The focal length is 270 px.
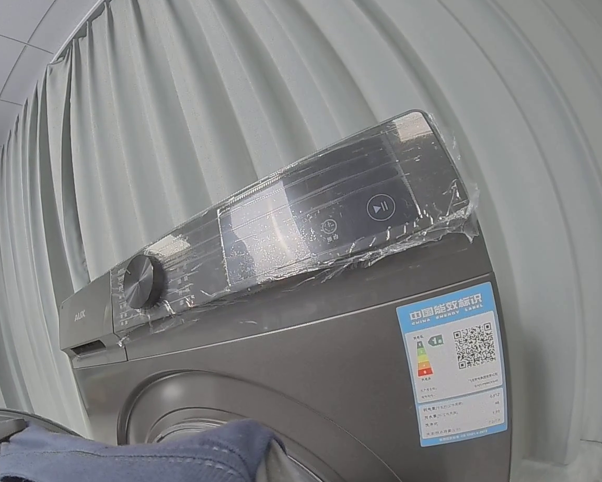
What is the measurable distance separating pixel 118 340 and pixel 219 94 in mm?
969

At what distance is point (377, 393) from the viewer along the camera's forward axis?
0.595 ft

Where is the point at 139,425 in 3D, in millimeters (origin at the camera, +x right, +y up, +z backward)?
(-219, -256, -279)

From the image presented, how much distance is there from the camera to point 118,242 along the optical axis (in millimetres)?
994

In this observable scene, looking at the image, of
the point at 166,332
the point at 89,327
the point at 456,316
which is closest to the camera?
the point at 456,316

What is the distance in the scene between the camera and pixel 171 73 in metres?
1.021

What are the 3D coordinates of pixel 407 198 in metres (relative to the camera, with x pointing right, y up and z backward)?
(0.070, 0.028, -0.180)

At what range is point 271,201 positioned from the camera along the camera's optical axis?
0.220 m

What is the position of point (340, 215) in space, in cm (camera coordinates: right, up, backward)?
(2.8, 1.8, -19.4)

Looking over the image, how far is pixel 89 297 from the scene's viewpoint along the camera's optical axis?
30.8cm

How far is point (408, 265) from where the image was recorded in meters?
0.182

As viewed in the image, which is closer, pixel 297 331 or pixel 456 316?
pixel 456 316

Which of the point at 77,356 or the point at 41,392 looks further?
the point at 41,392

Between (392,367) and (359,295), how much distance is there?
56 millimetres

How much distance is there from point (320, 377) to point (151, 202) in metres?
1.016

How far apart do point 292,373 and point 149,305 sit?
0.158 m

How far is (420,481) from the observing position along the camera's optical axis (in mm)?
162

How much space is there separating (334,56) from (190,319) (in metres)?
0.925

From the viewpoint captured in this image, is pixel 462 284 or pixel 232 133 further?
pixel 232 133

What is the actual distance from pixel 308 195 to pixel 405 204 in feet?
0.227

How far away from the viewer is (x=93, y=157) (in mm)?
1131

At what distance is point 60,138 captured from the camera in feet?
3.771

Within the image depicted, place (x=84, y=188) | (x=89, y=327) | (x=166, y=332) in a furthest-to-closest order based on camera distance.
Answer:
(x=84, y=188) > (x=89, y=327) > (x=166, y=332)
